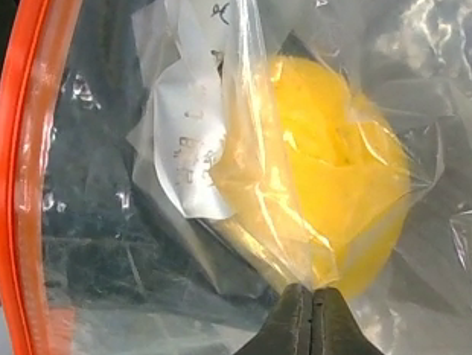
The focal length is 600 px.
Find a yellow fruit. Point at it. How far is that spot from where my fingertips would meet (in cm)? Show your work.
Where the fingertips would meet: pixel (311, 298), depth: about 14.9 cm
Yellow fruit: pixel (309, 174), depth: about 16.0 cm
Forward = object depth - fingertip depth = 16.0 - 14.9 = 1.1 cm
Right of the fingertips: about -0.1 cm
Down from the fingertips: about -3.2 cm
Total distance = sqrt(forward^2 + right^2 + down^2) = sqrt(1.1^2 + (-0.1)^2 + (-3.2)^2) = 3.4 cm
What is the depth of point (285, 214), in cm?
15.2
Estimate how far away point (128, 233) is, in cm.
15.3
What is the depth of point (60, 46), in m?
0.133
